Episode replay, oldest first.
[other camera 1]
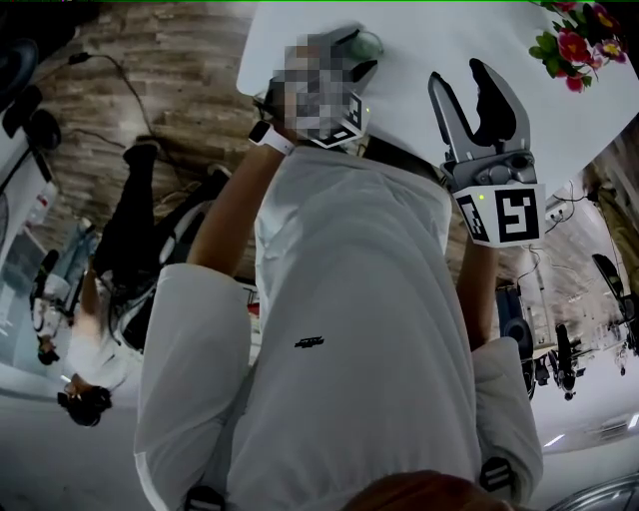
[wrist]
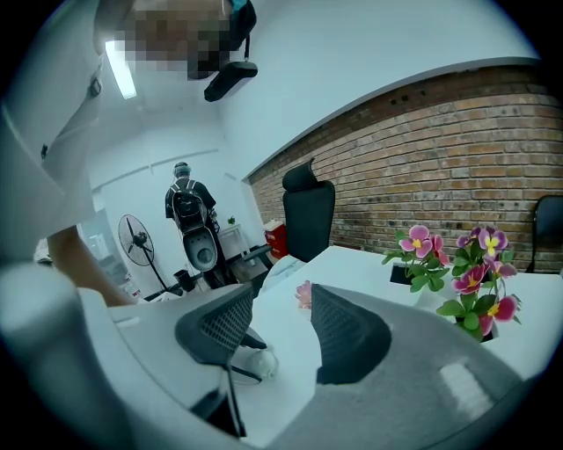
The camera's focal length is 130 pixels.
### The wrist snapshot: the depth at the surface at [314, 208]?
Estimated at 0.76 meters.

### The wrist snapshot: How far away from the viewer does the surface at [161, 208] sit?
It's 1.73 meters away.

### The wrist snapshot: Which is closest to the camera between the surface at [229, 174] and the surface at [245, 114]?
The surface at [245, 114], by the look of it.

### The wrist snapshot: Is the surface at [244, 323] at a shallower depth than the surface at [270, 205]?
Yep

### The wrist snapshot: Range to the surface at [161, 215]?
The camera is 1.73 meters from the surface at [161, 215].

